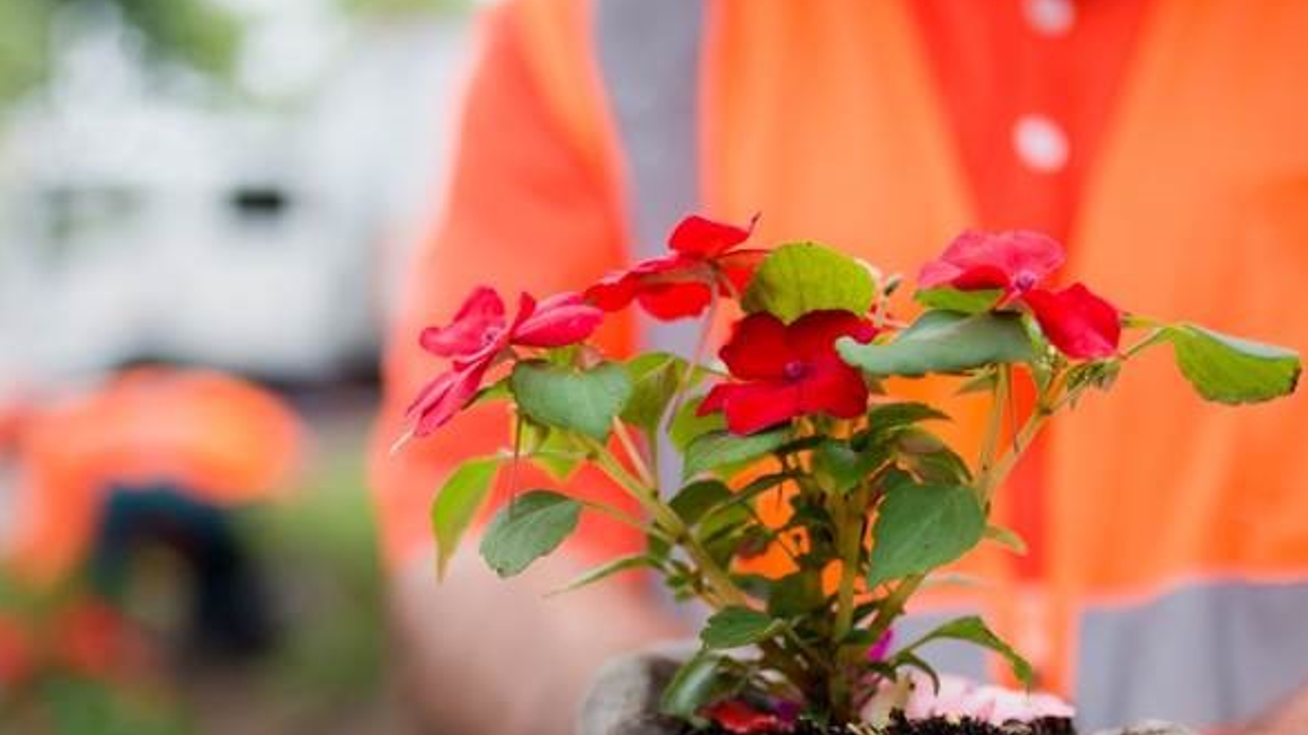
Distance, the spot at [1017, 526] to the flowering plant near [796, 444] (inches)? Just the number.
8.5
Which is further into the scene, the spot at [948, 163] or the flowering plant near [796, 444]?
spot at [948, 163]
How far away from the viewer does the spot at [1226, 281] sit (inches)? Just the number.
30.4
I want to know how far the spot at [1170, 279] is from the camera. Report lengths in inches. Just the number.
30.4
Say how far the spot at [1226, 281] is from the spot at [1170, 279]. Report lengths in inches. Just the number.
0.7
